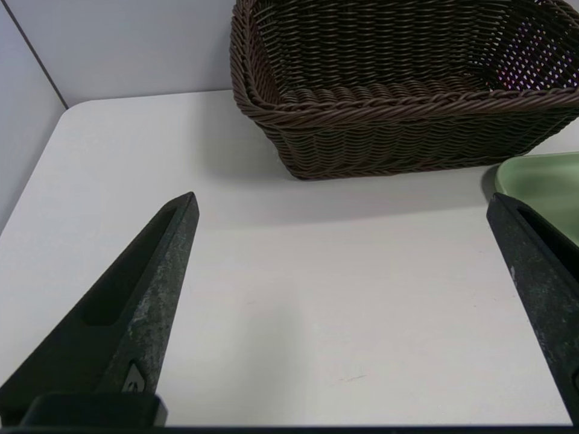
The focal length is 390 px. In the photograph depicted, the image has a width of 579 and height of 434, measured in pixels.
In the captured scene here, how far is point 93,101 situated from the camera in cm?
44.9

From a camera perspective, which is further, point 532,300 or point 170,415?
point 170,415

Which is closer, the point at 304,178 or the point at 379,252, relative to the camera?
the point at 379,252

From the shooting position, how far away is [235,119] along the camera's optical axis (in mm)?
414

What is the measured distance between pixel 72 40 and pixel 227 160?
20.5 centimetres

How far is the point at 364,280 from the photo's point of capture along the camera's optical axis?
0.287m

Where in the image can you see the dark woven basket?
(408, 139)

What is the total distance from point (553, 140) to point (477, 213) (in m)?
0.136

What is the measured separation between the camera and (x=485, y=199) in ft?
1.071

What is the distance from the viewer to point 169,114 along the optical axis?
0.427 meters

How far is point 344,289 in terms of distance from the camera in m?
0.284

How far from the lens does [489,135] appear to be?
0.301 m

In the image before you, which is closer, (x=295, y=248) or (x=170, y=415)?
(x=170, y=415)

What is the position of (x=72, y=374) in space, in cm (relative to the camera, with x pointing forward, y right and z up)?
(6.4, -3.5, -2.5)

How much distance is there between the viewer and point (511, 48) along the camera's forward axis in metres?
0.379

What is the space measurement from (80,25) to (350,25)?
0.267m

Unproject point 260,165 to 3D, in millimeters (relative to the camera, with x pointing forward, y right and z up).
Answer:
(369, -27, 49)

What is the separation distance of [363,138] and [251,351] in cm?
17.2
